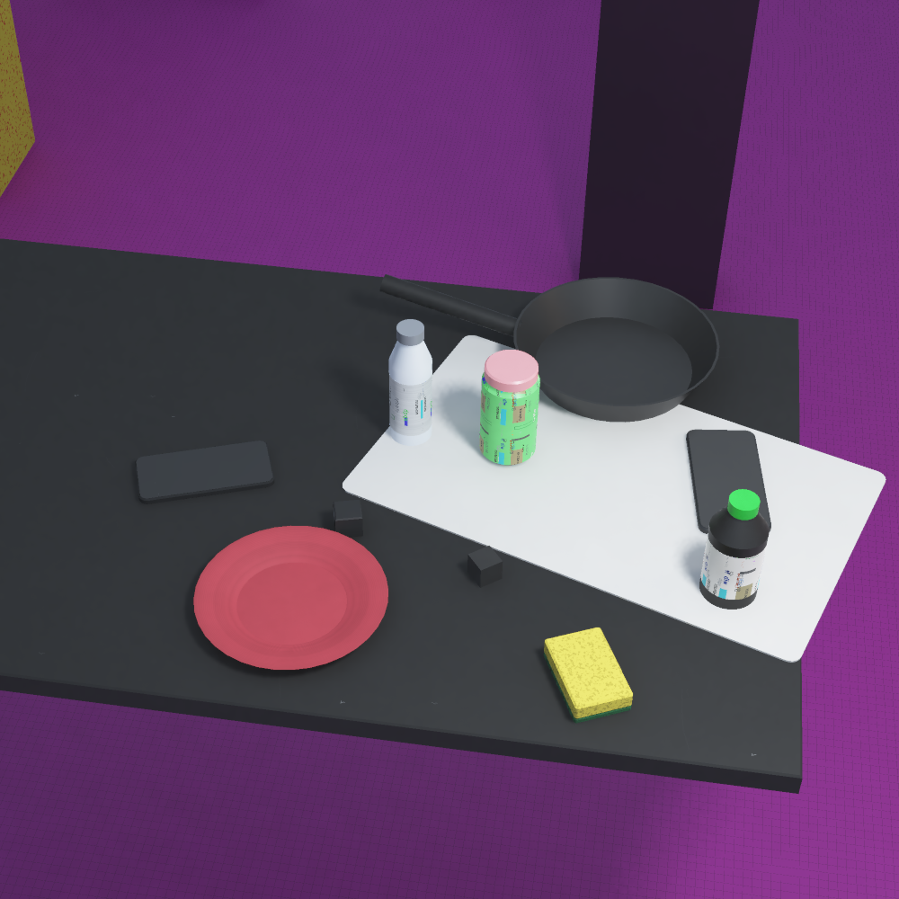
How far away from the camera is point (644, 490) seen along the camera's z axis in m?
1.806

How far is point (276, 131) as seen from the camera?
381.7cm

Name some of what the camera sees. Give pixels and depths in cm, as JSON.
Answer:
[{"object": "bottle", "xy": [410, 386], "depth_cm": 179.4}, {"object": "phone", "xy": [724, 470], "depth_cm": 181.9}]

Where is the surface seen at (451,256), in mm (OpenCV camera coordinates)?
(5, -405, 3467)

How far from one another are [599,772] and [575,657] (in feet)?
3.118

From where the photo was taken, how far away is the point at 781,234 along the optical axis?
3541 mm

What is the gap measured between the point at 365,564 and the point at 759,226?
2094 millimetres

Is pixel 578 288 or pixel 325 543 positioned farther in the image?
pixel 578 288

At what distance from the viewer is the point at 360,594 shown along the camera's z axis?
167.8 centimetres

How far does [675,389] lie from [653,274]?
1.414m

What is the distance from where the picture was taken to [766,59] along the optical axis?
4.088 m

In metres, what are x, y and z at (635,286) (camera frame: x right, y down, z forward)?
(0.226, -0.199, 2.012)

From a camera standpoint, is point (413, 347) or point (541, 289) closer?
point (413, 347)

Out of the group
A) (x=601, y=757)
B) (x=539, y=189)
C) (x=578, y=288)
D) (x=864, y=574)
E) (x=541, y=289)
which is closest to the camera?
(x=601, y=757)

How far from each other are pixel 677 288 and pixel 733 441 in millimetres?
1504

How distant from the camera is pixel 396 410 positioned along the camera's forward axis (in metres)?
1.825

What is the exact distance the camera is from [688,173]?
3134 millimetres

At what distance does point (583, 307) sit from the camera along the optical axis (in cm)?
201.6
